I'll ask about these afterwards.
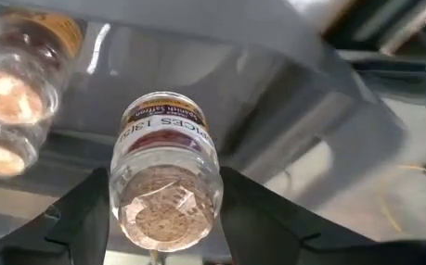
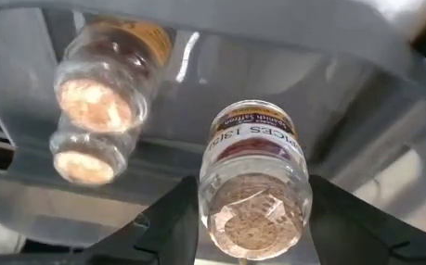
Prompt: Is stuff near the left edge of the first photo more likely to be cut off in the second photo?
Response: no

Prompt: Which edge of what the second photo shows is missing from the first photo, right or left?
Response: left

